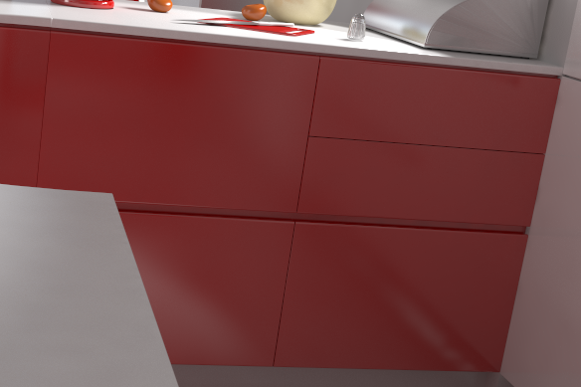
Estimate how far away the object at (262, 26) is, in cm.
215.1
